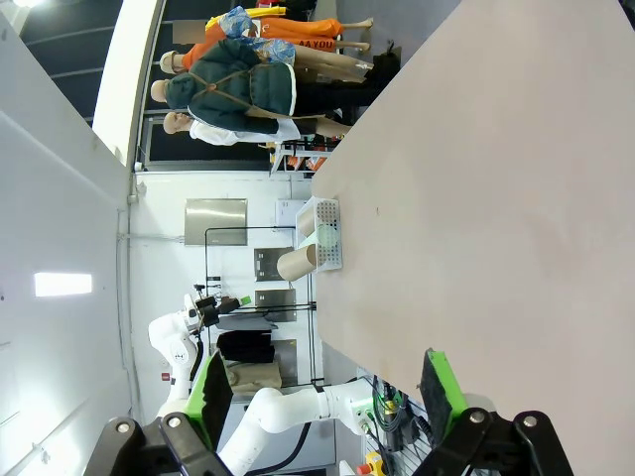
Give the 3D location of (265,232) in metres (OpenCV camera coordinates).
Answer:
(-0.663, -0.231, 4.475)

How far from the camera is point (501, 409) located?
37.1cm

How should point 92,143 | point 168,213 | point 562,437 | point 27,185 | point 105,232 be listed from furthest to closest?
point 168,213, point 105,232, point 92,143, point 27,185, point 562,437

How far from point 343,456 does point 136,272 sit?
3.379 metres

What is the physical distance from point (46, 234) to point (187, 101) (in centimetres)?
149.2

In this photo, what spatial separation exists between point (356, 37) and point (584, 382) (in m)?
3.480

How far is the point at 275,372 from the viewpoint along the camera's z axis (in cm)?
414.6

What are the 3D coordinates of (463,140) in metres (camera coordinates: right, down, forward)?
(0.195, -0.149, 0.442)

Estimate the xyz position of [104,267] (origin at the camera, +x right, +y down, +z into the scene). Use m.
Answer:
(-2.254, 0.171, 3.343)

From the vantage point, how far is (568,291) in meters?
0.287

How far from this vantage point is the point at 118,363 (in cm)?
357.5

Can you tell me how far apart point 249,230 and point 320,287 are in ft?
10.964

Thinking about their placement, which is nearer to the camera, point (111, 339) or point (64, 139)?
point (64, 139)

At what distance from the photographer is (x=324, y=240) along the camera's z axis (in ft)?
3.005

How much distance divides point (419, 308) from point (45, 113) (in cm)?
261.1

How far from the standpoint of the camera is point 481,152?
40.8 centimetres

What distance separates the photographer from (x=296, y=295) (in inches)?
177.77

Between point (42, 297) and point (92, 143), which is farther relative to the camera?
point (92, 143)

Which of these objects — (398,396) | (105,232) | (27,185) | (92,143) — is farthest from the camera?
(105,232)

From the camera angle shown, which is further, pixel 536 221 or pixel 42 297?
pixel 42 297

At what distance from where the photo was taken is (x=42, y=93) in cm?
173.2

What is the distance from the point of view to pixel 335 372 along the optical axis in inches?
158.25

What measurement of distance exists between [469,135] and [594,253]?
235 millimetres
